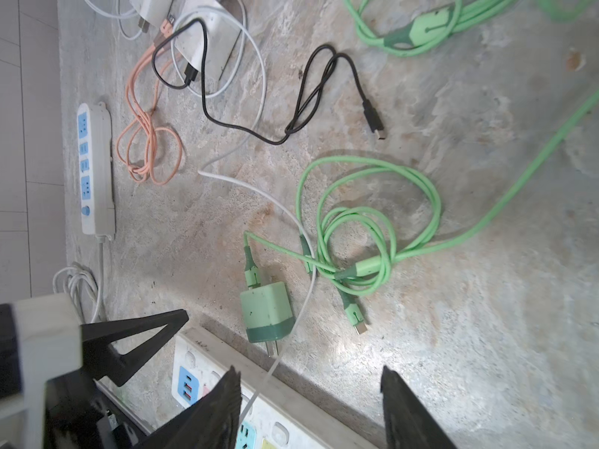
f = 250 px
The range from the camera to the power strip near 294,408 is 208 mm.
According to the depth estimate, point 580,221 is 128 mm from the camera.
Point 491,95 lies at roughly 152 mm from the camera.
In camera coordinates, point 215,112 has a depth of 291 mm.
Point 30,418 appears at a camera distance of 122 mm.
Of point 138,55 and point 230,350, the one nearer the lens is point 230,350.
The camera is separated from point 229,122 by 278 mm.
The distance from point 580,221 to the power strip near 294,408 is 230 mm.
